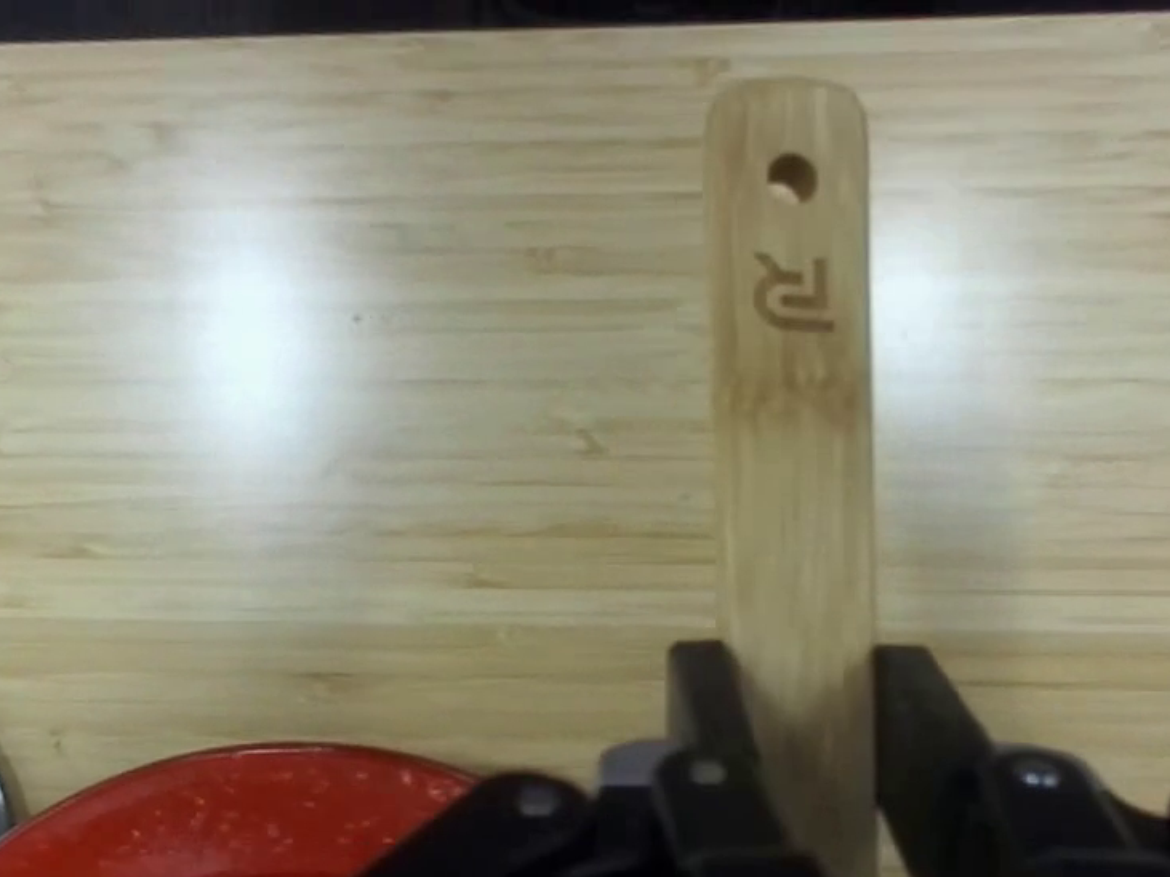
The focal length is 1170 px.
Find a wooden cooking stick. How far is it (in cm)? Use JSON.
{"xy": [788, 141], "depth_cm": 15.5}
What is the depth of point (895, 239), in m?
0.299
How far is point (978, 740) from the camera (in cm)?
13.7
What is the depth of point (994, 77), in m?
0.296
